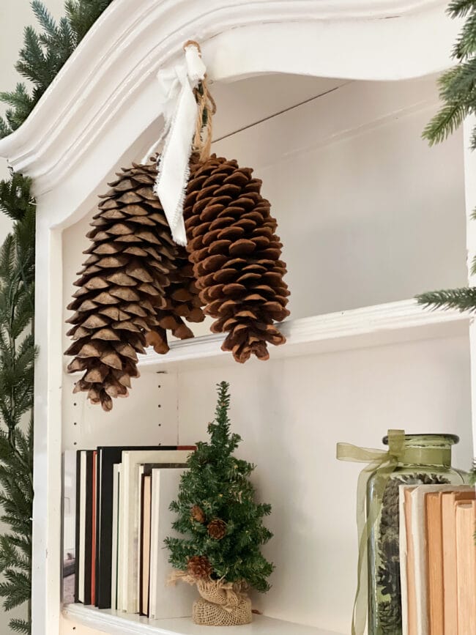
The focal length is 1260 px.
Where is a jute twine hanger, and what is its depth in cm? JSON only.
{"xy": [202, 114], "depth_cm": 150.1}
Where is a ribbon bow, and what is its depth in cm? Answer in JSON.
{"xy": [177, 135], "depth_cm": 146.6}
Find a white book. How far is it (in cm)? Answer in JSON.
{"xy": [132, 518], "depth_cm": 165.1}
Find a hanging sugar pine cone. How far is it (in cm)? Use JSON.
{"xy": [122, 286], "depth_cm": 144.1}
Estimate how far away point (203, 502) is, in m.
1.543
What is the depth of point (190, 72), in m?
1.457
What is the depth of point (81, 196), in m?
1.693
